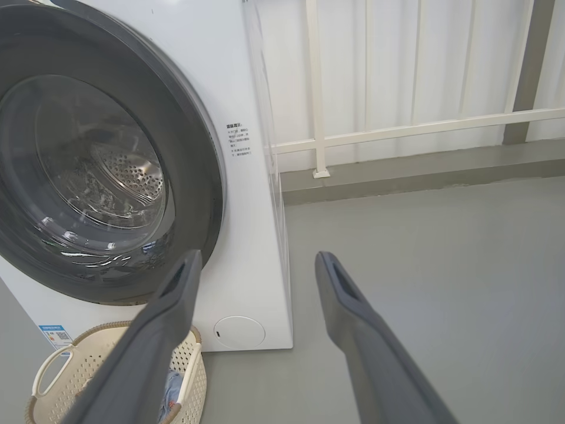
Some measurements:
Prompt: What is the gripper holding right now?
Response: Nothing, its fingers are open and empty.

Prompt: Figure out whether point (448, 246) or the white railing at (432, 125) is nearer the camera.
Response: point (448, 246)

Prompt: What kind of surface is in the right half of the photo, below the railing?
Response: It is a plain, smooth grey floor.

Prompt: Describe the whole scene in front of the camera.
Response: A white front-loading washing machine with a dark round door stands on the left, with a cream basket holding some cloth in front of it. To the right is an open stretch of grey floor, with a white railing and a pale wall behind it. Two grey gripper fingers reach in from the bottom of the view.

